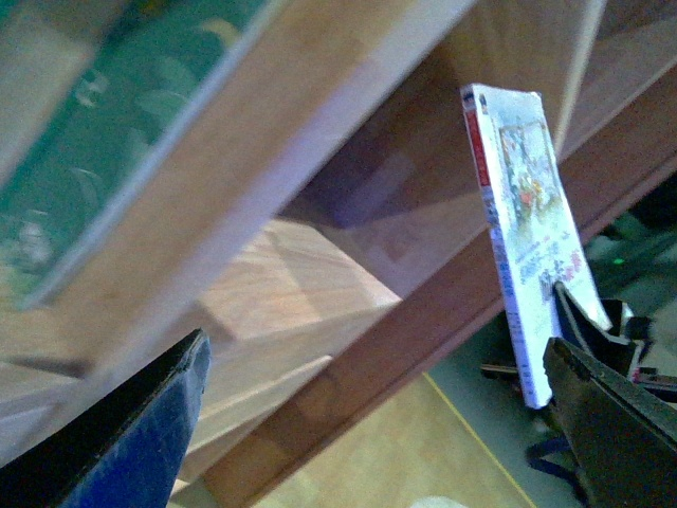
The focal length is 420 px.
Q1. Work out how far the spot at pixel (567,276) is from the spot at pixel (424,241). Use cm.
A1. About 36.3 cm

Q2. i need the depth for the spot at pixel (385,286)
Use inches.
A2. About 27.6 in

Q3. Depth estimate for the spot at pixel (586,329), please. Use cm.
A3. About 31.6 cm

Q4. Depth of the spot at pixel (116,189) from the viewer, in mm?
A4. About 193 mm

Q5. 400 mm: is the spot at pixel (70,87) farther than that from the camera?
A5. No

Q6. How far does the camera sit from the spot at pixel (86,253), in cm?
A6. About 20.4 cm

